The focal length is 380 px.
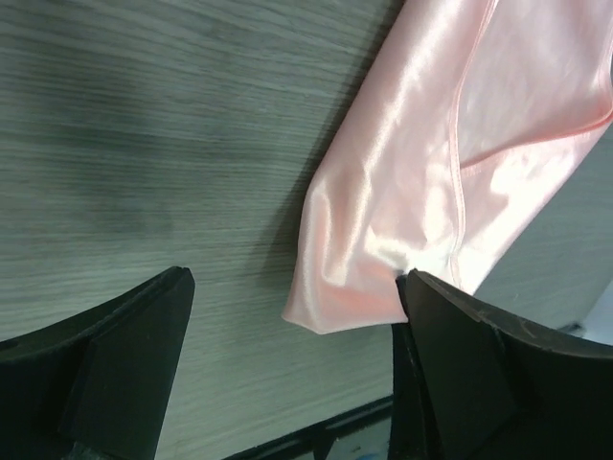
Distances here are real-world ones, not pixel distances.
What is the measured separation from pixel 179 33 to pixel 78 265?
0.099m

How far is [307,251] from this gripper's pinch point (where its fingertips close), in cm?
4.8

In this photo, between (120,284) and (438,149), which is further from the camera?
(438,149)

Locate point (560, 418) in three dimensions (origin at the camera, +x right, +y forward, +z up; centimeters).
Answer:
(4.2, 6.2, -3.1)

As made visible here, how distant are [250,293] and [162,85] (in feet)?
0.383

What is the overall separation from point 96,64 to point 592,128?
33.1 centimetres

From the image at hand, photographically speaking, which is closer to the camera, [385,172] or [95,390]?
[95,390]

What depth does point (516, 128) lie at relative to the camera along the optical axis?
0.264m

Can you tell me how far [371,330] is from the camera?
299 millimetres

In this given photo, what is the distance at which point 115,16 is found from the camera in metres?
0.120

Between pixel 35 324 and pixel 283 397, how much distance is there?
0.177 meters

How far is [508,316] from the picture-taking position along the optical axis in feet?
0.312

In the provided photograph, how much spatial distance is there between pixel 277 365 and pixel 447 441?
16.2 cm

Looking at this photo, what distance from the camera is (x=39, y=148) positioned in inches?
4.99

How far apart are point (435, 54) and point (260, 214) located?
0.120 m

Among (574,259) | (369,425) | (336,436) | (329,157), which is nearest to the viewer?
(329,157)

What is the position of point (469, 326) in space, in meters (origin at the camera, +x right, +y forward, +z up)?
(0.041, 0.094, -0.024)

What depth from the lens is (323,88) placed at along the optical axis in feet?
0.568

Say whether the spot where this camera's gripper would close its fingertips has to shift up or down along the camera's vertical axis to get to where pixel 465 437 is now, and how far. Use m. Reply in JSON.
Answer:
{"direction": "down", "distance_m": 0.035}

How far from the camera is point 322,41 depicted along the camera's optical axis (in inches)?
6.37

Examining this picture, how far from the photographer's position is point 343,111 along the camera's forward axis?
18.5 cm

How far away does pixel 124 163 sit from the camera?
0.470 ft

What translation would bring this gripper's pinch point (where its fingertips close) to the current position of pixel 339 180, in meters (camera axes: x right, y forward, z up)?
(0.020, 0.047, 0.045)

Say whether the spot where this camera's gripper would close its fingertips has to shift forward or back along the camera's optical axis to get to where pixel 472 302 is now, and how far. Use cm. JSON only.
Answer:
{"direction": "back", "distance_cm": 4.4}

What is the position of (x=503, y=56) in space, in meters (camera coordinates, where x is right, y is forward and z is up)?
(0.118, 0.224, 0.106)

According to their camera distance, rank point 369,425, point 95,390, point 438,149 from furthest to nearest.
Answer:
1. point 369,425
2. point 438,149
3. point 95,390
